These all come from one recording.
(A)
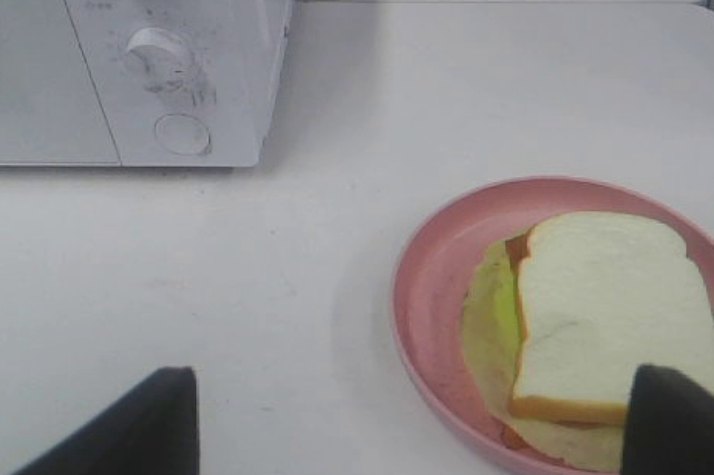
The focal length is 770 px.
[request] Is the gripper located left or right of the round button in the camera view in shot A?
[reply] Right
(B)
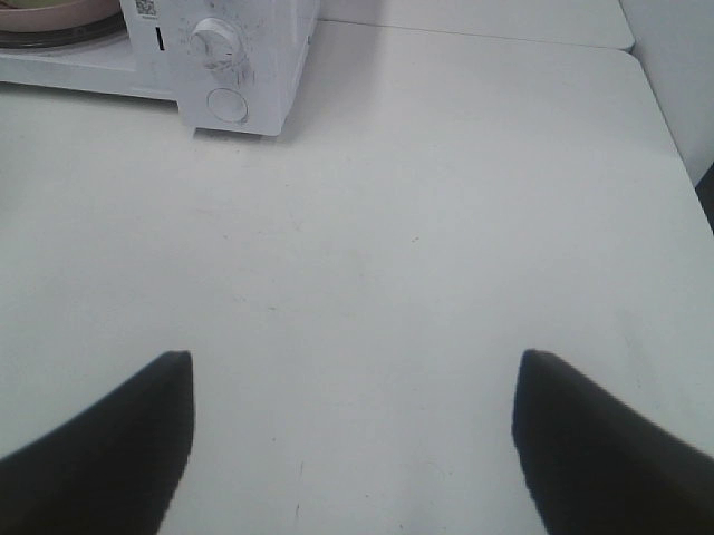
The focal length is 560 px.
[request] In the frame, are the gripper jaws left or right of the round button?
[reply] Right
